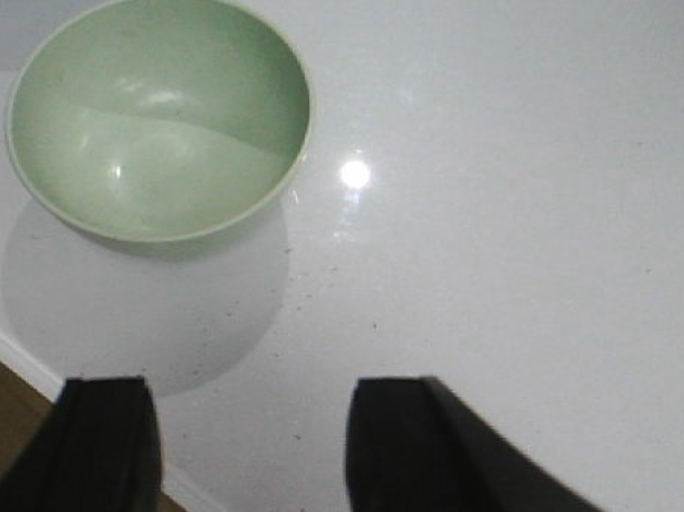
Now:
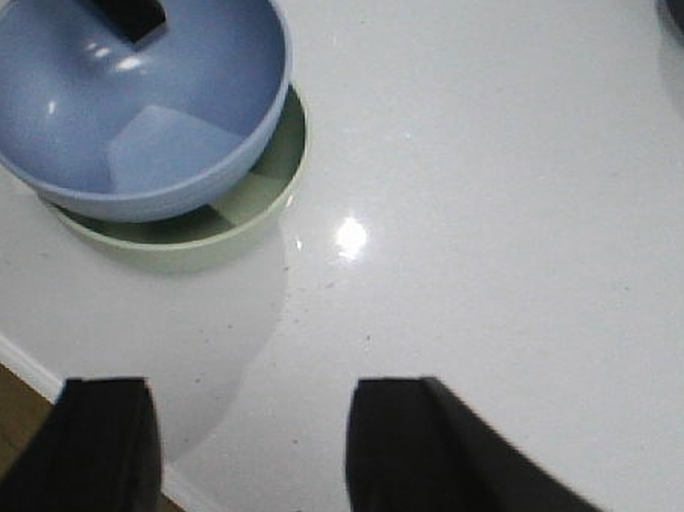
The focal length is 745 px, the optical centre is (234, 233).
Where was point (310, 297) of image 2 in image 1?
[312, 281]
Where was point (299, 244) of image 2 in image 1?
[302, 225]
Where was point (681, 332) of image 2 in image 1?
out of view
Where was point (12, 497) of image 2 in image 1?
on the gripper
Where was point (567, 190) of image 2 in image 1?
[588, 160]
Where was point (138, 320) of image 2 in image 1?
[131, 307]
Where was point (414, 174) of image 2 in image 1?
[424, 145]
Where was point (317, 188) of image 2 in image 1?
[320, 161]
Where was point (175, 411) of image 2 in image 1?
[171, 405]
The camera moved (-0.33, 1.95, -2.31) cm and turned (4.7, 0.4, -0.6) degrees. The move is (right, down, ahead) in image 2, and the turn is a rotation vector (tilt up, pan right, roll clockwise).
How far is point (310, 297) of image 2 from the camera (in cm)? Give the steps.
In image 1: (312, 281)
Lens distortion: small
With the camera's turn undone = (312, 281) rotated by (-4.7, -0.4, 0.6) degrees = (307, 344)
Parallax in y = 344 − 297 = 47 px
Pixels from centre = 344 − 233 = 111 px
Depth = (focal length × move down − pixels from centre × move ahead) ÷ parallax = (745 × 1.95 − 111 × (-2.31)) ÷ 47 = (1452.75 − (-256.41)) ÷ 47 = 1709.16 ÷ 47 = 36.4 cm
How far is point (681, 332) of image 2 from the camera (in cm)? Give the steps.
In image 1: out of view, so can't triangulate
Estimated depth ≈ 35.4 cm
